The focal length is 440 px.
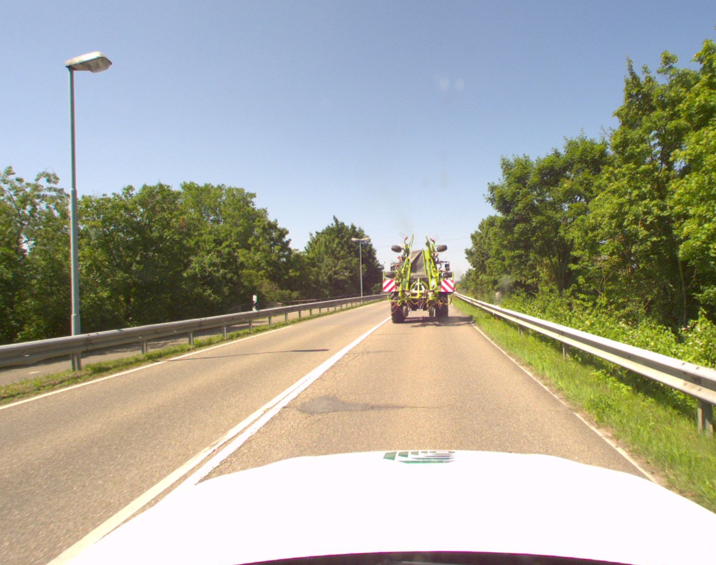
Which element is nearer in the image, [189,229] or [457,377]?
[457,377]

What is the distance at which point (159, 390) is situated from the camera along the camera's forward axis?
6935 mm

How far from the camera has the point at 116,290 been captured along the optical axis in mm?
17842

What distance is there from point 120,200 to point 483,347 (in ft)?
55.3

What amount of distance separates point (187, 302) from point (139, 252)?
11.4 feet

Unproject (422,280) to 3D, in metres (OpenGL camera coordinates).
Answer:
(2.68, 0.06, -17.63)

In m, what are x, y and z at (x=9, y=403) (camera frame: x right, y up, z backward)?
(-4.61, -1.61, -6.59)

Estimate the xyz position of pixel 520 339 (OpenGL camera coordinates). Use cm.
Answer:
(386, -134, -1001)

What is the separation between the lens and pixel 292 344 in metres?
12.1

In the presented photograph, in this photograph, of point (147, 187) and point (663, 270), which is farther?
point (147, 187)

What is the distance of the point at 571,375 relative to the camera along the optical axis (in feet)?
20.3

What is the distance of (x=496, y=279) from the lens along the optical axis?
121 ft

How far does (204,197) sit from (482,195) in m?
48.0

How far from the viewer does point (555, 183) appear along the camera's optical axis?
65.1 ft

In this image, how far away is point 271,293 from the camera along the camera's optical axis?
45668mm

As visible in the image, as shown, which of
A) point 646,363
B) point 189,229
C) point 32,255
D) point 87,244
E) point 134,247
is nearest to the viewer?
point 646,363

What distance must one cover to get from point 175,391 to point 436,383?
386 centimetres

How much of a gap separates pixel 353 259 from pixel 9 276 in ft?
168

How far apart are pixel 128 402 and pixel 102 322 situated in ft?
39.9

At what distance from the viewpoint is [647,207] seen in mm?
10665

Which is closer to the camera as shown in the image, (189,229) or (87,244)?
(87,244)

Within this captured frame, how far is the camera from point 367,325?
58.0 ft

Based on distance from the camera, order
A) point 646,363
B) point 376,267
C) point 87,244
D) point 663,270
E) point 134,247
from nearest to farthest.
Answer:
point 646,363
point 663,270
point 87,244
point 134,247
point 376,267
